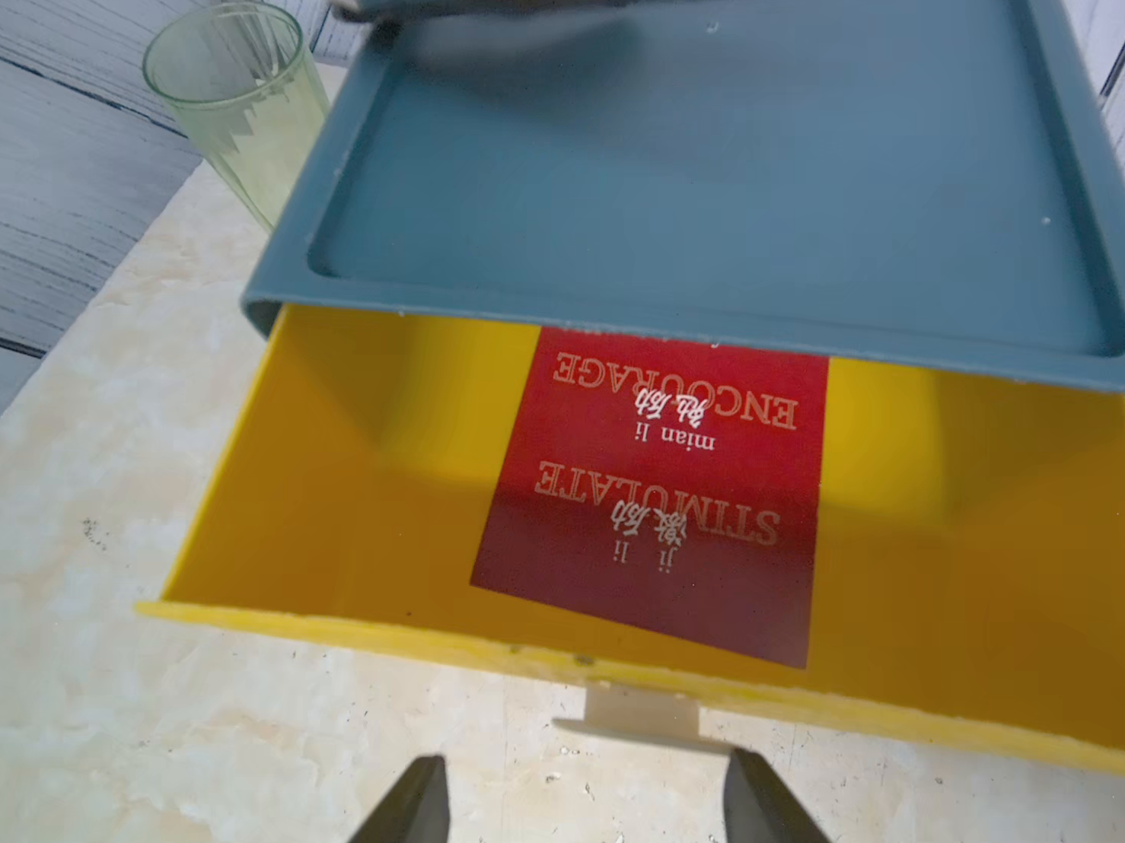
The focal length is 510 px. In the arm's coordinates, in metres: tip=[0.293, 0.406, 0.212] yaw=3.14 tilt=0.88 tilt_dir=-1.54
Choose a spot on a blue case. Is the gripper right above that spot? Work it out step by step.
Blue case: at (700, 189)
Going straight down, the gripper lands at: (608, 730)
Error right in the image ≈ 0.026 m
Error up in the image ≈ 0.113 m
Image right, in the arm's axes = (cos(yaw), sin(yaw)) = (cos(3.14), sin(3.14)) = (-1.000, 0.002)
Image up, in the arm's axes = (-sin(yaw), cos(yaw)) = (-0.002, -1.000)
Move = error right × image right + error up × image up = 0.026 × (-1.000, 0.002) + 0.113 × (-0.002, -1.000) = (-0.026, -0.113) m
Goal = tip + move = (0.293, 0.406) + (-0.026, -0.113) = (0.267, 0.293) m
Length of the move = √((-0.026)² + (-0.113)²) = 0.116 m
Lined up (within 0.02 m)? 0.116 ≥ 0.02, so no
